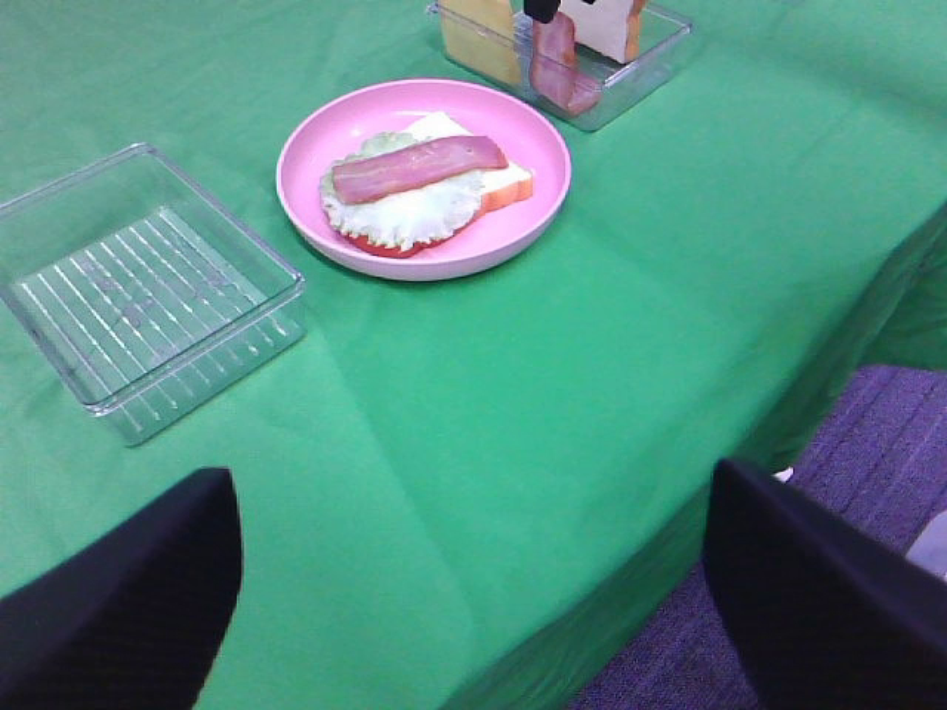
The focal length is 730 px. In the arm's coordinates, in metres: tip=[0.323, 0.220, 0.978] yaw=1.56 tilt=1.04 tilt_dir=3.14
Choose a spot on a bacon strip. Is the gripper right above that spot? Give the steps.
Bacon strip: pixel (422, 163)
Where the gripper would land: below the picture
Gap right in the picture ≈ -0.031 m
Gap up in the picture ≈ 0.364 m
Picture right, in the arm's axes = (cos(yaw), sin(yaw)) = (cos(1.56), sin(1.56)) = (0.011, 1.000)
Picture up, in the arm's axes = (-sin(yaw), cos(yaw)) = (-1.000, 0.011)
Move = gap right × picture right + gap up × picture up = -0.031 × (0.011, 1.000) + 0.364 × (-1.000, 0.011) = (-0.364, -0.027) m
New position = tip + move = (0.323, 0.220) + (-0.364, -0.027) = (-0.041, 0.193) m
Distance to move = √((-0.364)² + (-0.027)²) = 0.365 m
Lined up (within 0.02 m)? 0.365 ≥ 0.02, so no
